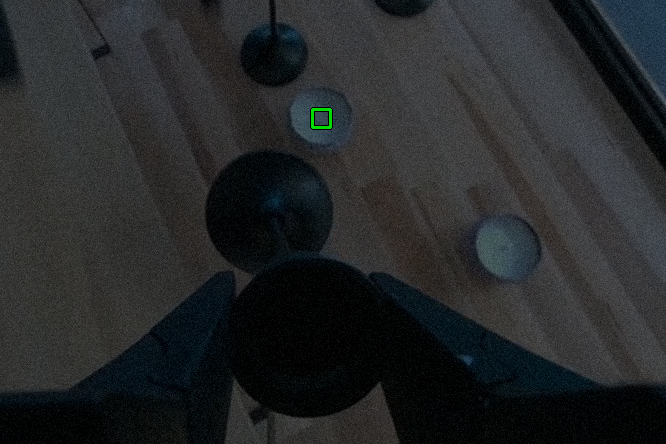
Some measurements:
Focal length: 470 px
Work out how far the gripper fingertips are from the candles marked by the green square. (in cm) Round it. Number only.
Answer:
35
